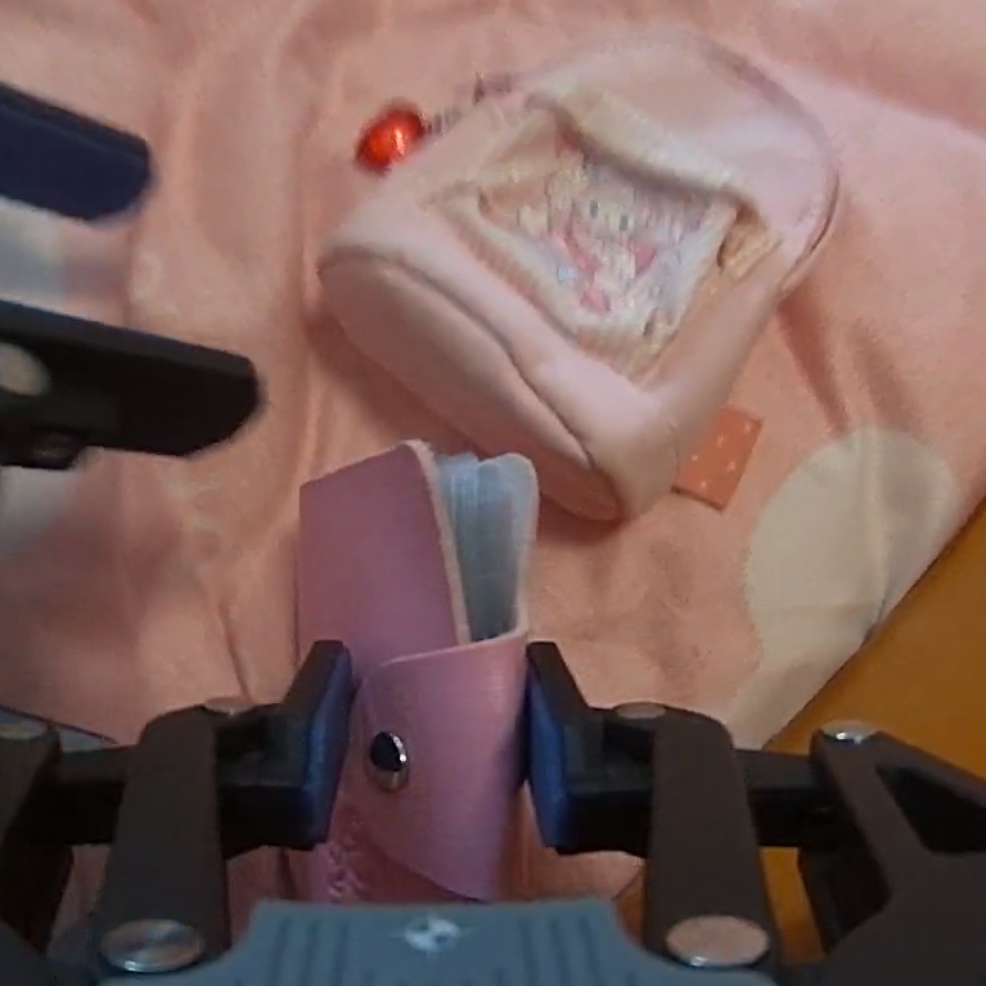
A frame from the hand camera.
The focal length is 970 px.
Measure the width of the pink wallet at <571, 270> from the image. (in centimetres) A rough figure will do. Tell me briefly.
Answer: roughly 8 cm
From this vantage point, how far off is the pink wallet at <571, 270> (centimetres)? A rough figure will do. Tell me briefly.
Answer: Looks like 20 cm.
